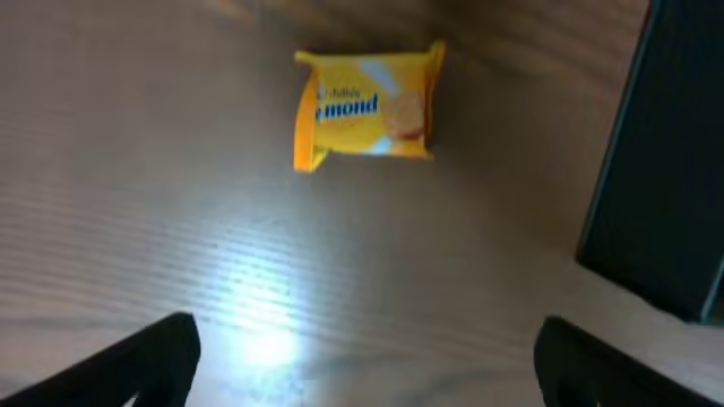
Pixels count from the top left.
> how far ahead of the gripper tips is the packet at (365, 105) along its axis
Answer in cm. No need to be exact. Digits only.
12
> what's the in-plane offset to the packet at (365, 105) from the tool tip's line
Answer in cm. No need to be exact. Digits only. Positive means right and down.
0, -4
